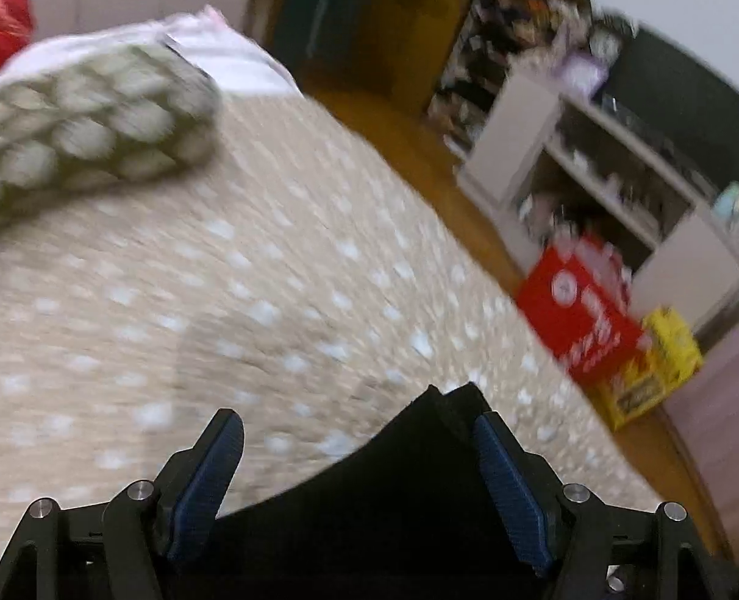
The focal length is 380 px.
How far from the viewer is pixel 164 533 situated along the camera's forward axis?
0.186 feet

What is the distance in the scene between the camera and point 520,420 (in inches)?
9.45

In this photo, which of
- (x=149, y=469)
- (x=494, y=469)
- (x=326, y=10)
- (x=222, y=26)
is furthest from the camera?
(x=326, y=10)

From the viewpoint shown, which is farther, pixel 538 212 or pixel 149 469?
pixel 538 212

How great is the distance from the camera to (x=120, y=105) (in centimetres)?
21.2

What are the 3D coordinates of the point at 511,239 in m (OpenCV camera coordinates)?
(0.589, -0.256, 1.472)

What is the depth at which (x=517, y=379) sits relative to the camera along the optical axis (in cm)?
26.3

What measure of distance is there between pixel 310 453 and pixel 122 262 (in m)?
0.184

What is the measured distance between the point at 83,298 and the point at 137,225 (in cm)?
7.8

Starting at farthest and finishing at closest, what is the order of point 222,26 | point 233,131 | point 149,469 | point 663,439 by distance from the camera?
point 663,439
point 222,26
point 233,131
point 149,469

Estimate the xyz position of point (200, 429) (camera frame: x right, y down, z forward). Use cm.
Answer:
(-8.7, 6.6, 17.1)

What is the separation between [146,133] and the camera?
0.232m

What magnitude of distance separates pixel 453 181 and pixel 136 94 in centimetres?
173.1

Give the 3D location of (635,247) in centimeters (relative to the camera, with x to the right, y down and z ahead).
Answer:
(102.0, -21.9, 117.3)

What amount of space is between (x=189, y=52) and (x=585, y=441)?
0.941m

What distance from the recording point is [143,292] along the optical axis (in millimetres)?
215

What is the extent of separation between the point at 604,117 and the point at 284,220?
1.326 meters

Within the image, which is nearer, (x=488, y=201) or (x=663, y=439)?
(x=663, y=439)

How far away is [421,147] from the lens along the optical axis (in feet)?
6.565

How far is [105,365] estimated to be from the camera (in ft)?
0.572

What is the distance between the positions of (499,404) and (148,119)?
0.334 metres

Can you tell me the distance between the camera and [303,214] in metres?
0.312

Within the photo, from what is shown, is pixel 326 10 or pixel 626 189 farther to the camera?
pixel 326 10
